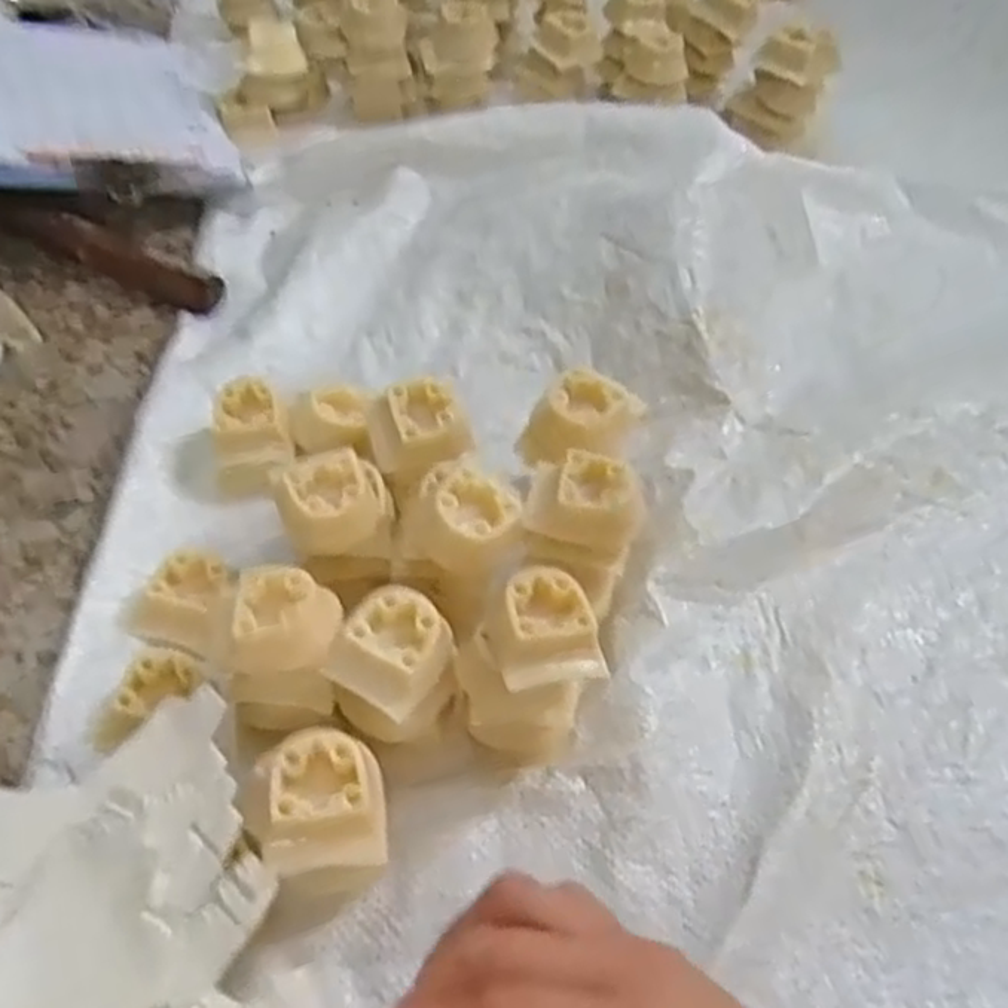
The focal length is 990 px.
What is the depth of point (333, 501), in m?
0.393
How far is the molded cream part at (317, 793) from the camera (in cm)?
32.0
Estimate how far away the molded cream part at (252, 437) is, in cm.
46.1
